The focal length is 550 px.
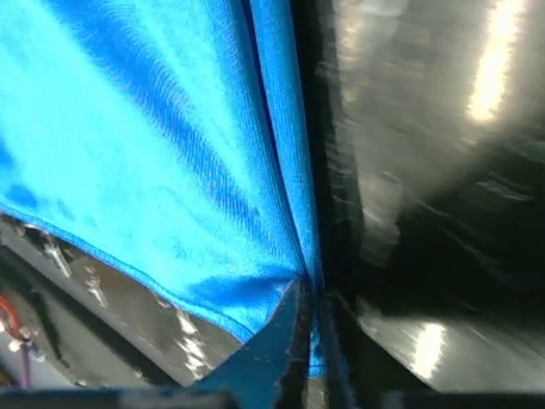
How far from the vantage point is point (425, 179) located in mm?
107

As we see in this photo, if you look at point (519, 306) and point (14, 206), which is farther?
point (14, 206)

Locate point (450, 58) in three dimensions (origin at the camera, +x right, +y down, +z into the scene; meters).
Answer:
(0.030, -0.025, 0.091)

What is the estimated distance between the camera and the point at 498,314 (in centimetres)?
10.9

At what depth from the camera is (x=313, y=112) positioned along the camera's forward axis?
119 millimetres

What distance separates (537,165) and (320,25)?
4.9cm

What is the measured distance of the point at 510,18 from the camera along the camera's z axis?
0.08 meters

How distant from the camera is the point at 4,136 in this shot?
0.26 metres

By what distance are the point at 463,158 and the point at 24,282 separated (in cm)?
35.2

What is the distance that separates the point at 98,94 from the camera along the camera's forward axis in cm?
17.3

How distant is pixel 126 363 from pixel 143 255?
0.13 meters

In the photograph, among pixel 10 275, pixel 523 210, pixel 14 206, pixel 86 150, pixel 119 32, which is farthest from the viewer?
pixel 10 275

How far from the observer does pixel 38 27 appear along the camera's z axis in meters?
0.18

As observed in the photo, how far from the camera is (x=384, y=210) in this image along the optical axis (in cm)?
11.9

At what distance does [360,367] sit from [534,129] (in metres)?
0.05

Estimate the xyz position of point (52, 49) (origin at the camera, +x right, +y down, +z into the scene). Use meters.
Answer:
(-0.068, -0.048, 0.179)

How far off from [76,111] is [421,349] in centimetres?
13.6

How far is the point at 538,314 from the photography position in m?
0.10

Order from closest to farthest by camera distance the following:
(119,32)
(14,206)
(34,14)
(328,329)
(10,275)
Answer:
1. (328,329)
2. (119,32)
3. (34,14)
4. (14,206)
5. (10,275)

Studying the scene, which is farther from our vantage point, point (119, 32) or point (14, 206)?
point (14, 206)

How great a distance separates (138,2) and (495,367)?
119 mm

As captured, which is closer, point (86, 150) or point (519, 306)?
point (519, 306)

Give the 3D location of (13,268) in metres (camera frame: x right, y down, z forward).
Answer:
(-0.175, 0.044, 0.386)
